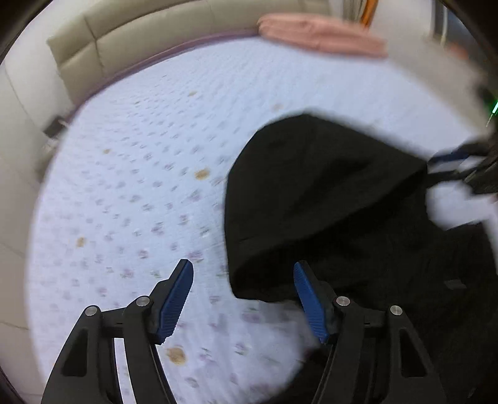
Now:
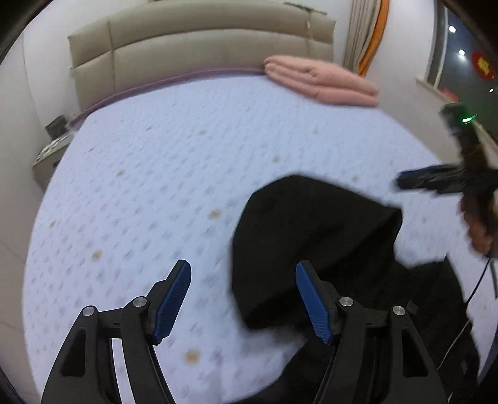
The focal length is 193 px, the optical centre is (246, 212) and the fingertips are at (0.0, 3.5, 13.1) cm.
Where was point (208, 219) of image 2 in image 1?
[195, 180]
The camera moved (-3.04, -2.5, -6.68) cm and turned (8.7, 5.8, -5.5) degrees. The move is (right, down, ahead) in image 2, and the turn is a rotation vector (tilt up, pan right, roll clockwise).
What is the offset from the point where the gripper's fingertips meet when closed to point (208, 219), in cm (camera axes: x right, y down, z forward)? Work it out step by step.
In image 1: (195, 180)
Lens distortion: small
With the camera's turn undone = (195, 180) rotated by (-8.7, -5.8, 5.5) degrees = (176, 203)
Disparity in x = 176 - 208 = -32 px
Pixels from centre = 176 - 246 = -70 px
Depth = (focal length * move right - pixels from centre * move ahead) / disparity = (193 * (-3.04) - (-70) * (-6.68)) / (-32) = (-586.72 - 467.6) / (-32) = -1054.32 / (-32) = 32.9 cm
Right of the camera = (x - centre x) * depth / focal length = (208 - 246) * 32.9 / 193 = -6.5 cm
Down from the camera = (y - centre y) * depth / focal length = (219 - 212) * 32.9 / 193 = 1.2 cm
From the fingertips = (right, down, depth) - fingertips = (-6.5, 1.2, 32.9) - (0.0, 3.5, 13.1) = (-6.5, -2.3, 19.8) cm
Between the fingers? no
